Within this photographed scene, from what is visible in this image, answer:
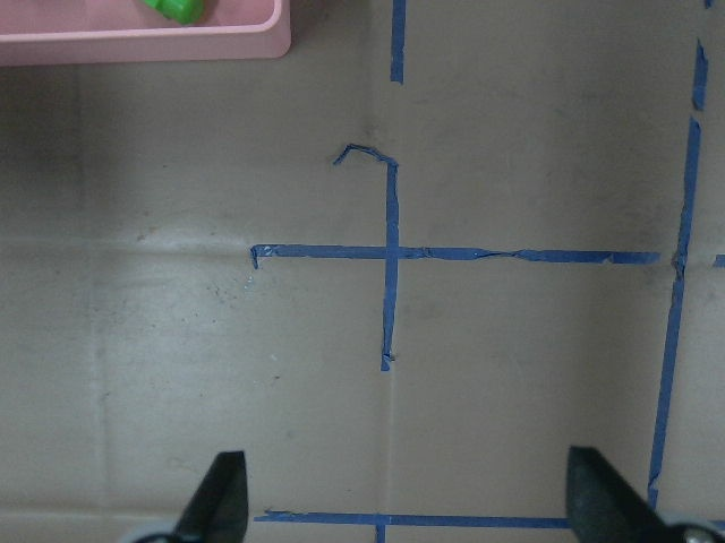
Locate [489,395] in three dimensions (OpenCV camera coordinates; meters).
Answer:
(0.107, 0.107, 0.453)

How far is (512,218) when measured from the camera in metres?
0.430

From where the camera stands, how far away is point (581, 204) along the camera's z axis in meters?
0.427

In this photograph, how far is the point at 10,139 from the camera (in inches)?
16.69

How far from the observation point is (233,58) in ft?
1.320

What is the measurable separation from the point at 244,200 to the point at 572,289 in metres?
0.281

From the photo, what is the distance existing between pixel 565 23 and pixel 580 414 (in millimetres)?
321

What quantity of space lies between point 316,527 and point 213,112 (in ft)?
1.216

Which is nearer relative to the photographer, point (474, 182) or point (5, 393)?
point (474, 182)

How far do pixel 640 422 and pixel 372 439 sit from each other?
233 millimetres

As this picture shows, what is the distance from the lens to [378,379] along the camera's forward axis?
0.452 metres

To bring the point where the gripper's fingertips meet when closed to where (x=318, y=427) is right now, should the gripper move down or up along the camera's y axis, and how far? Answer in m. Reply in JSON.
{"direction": "down", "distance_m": 0.078}

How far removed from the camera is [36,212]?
433 mm

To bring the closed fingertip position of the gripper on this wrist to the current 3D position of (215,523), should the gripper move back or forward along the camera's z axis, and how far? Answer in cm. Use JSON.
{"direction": "back", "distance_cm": 4.4}

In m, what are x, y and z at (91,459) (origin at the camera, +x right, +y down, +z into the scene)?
(-0.243, 0.167, 0.466)

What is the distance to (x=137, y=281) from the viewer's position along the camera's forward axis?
44.1 centimetres

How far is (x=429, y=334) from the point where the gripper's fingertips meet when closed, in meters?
0.289

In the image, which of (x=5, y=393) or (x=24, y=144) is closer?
(x=24, y=144)

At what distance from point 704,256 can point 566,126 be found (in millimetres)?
158

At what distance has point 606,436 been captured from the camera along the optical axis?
0.457 m

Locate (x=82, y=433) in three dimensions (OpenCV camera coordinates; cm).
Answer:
(-24.9, 14.3, 46.2)

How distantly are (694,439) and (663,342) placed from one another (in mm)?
95

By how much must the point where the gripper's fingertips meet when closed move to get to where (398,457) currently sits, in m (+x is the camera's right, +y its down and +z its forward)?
(0.017, 0.106, 0.303)

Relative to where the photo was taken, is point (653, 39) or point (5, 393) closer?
point (653, 39)

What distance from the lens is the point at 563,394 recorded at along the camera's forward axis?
452mm
